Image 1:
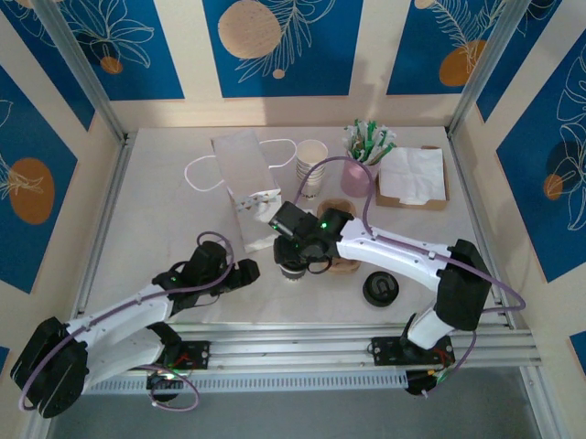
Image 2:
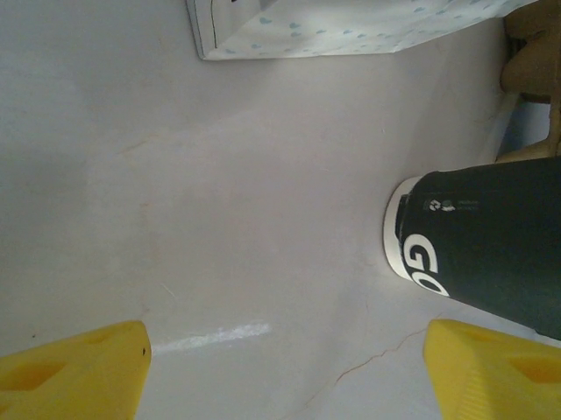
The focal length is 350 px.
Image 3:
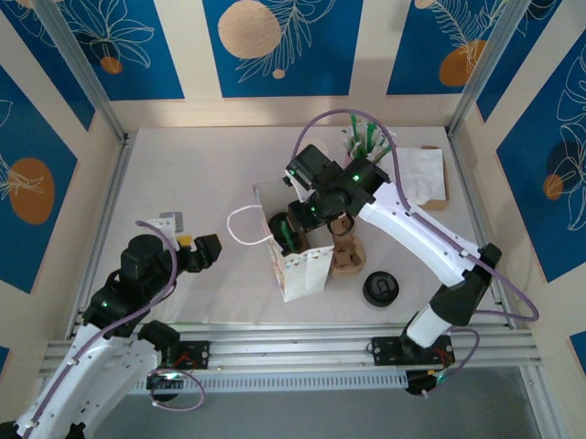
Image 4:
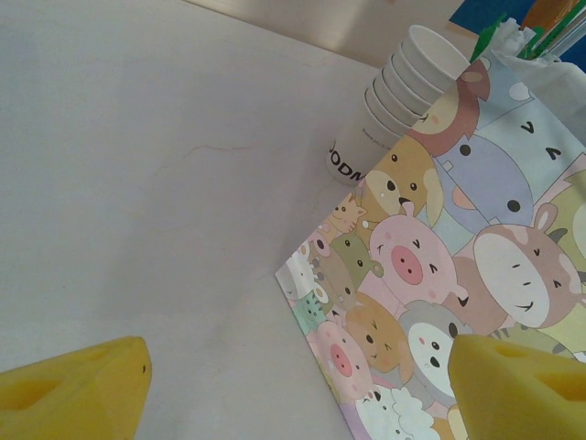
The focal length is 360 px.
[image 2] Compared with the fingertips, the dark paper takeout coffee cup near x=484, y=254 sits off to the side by 7.9 centimeters to the right.
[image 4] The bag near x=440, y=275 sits 14.7 centimeters from the gripper's fingertips.
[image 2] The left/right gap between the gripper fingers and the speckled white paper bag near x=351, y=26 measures 2.0 centimeters to the right.
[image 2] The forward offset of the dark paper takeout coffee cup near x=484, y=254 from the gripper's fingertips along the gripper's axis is 4.6 centimeters.
